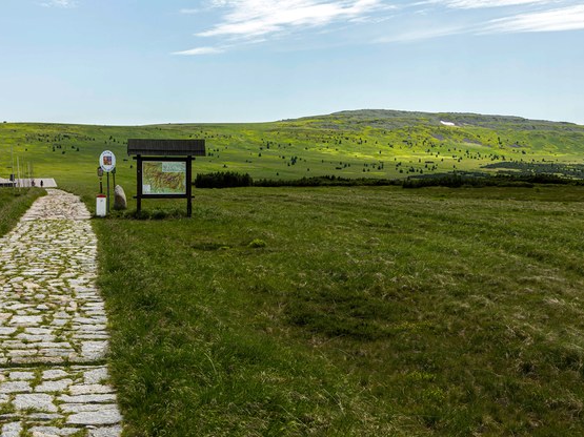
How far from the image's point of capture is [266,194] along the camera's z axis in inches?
2155

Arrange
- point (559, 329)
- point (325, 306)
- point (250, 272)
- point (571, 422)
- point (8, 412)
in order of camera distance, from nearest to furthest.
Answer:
point (8, 412)
point (571, 422)
point (559, 329)
point (325, 306)
point (250, 272)

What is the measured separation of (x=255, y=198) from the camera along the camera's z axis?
50.2 m

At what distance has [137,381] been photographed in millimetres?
7597

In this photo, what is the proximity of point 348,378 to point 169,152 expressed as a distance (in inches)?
934

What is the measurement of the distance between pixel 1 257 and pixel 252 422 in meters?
13.9

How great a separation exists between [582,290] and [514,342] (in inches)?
208

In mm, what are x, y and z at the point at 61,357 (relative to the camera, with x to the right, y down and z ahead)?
(-3610, 2184, 8745)

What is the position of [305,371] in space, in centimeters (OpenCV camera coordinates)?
(22, 251, 917)

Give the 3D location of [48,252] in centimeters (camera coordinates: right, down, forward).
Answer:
(-814, 115, 1869)

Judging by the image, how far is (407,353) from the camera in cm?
1100

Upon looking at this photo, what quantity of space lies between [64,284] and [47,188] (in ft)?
197

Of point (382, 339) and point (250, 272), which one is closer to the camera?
point (382, 339)

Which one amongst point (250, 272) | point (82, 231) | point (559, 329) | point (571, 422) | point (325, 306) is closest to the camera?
point (571, 422)

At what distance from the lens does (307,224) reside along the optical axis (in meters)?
28.4

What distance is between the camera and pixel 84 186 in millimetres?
71787

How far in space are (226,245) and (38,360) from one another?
13.6 m

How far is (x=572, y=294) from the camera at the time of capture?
14510mm

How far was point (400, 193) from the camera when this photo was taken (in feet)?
193

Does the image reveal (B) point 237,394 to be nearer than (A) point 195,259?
Yes

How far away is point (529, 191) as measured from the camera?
60397 millimetres

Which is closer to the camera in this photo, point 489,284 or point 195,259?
point 489,284

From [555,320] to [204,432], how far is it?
29.9 ft
